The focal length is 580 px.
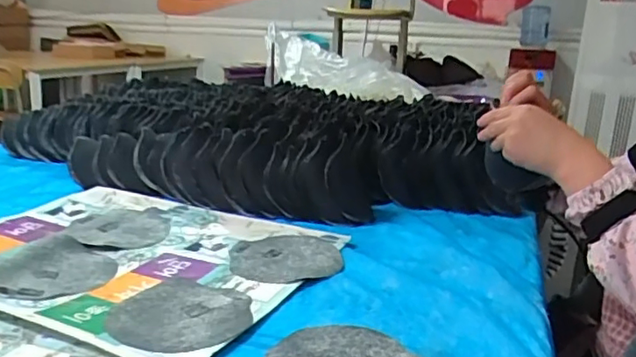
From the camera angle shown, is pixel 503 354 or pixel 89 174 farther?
pixel 89 174

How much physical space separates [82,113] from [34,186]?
0.723 ft

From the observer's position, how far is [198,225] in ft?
2.904

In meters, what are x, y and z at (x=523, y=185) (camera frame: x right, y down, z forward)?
(0.287, 0.010, 0.818)

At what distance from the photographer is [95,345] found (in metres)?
0.546

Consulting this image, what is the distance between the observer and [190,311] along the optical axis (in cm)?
62.4

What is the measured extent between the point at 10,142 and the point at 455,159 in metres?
0.962

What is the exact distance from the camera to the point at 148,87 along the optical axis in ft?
5.064

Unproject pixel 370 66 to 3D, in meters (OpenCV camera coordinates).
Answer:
(0.192, -0.415, 2.157)

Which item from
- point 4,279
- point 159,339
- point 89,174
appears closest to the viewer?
point 159,339

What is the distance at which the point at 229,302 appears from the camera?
0.649 metres

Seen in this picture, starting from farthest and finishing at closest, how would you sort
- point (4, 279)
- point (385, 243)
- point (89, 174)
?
1. point (89, 174)
2. point (385, 243)
3. point (4, 279)

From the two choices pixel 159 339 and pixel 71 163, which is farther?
pixel 71 163

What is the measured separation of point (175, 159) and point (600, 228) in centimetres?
66.1

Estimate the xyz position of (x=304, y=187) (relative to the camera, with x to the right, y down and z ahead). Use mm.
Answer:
(-21, 14, 917)

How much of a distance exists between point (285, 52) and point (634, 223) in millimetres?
1931

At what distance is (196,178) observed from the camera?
96.8 cm

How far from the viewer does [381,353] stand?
0.569 m

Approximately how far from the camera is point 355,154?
1016 millimetres

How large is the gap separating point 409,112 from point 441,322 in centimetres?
68.3

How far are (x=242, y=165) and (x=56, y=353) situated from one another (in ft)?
1.489

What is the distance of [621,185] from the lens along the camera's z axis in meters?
0.595
